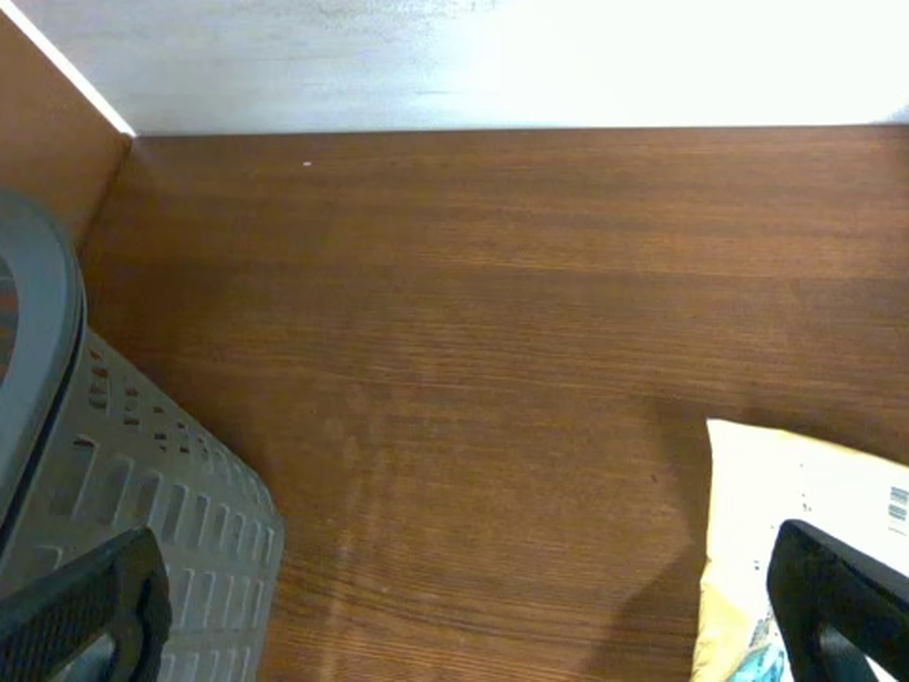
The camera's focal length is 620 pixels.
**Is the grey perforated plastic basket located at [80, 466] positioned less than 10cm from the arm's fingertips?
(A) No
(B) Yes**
A

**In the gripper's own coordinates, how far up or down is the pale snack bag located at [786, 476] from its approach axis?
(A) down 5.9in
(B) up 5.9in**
A

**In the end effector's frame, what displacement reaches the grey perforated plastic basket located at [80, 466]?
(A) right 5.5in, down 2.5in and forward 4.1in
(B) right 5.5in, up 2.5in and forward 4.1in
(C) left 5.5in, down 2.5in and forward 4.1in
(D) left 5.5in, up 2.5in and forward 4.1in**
C

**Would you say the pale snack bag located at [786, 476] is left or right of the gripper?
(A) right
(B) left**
A

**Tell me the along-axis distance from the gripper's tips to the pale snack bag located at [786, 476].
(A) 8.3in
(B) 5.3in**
A

